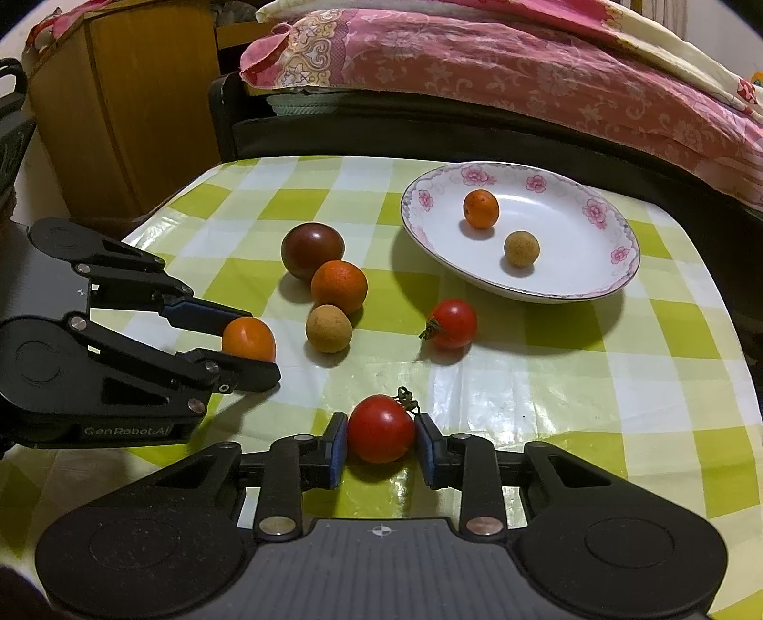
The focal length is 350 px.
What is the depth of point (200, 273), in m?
0.248
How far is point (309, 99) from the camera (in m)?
0.346
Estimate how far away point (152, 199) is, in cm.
62.1
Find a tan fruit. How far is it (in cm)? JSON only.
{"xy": [329, 330], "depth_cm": 18.6}
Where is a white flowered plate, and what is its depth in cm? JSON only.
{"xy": [589, 257], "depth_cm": 22.9}
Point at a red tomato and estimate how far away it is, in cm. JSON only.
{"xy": [380, 429], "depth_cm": 12.8}
